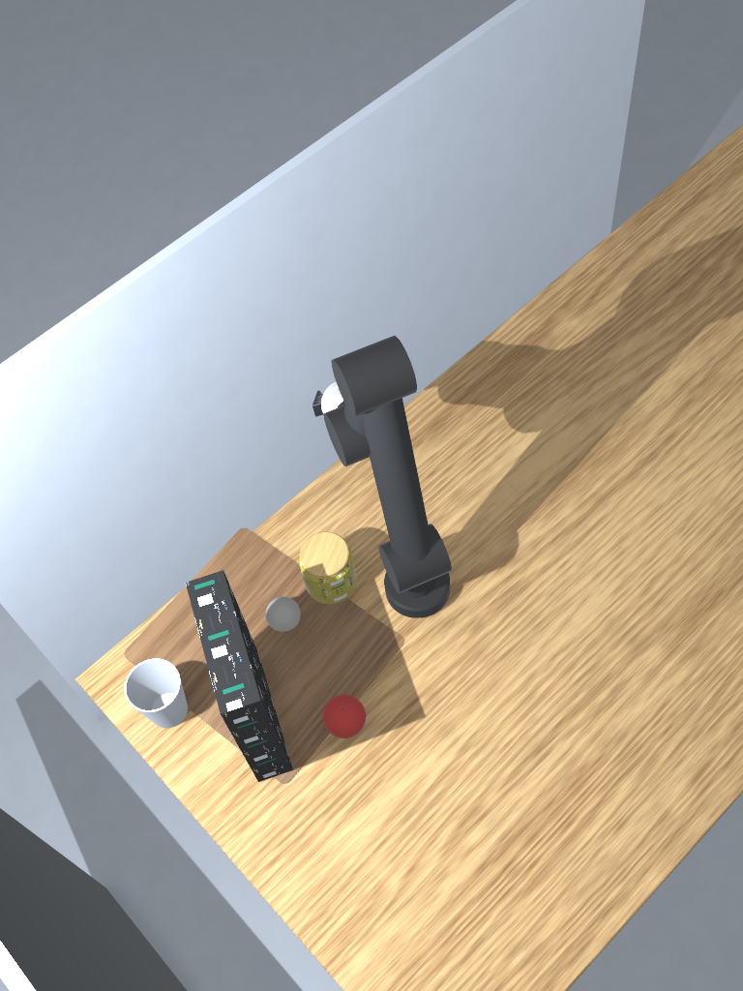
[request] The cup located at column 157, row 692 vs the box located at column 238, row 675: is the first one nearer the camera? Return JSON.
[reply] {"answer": false}
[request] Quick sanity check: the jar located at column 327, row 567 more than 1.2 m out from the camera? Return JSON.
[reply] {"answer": true}
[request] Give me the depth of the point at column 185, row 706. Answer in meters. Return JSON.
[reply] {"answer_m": 1.73}
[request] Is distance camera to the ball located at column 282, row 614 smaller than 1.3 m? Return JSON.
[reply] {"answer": false}
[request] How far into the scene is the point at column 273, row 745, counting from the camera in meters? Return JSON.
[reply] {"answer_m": 1.58}
